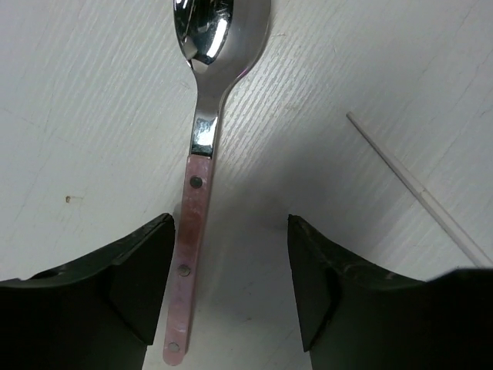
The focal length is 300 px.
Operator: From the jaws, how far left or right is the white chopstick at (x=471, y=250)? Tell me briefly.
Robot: For the white chopstick at (x=471, y=250): 116mm to the right.
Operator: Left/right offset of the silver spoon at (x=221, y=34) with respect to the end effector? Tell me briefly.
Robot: About 3mm to the left.
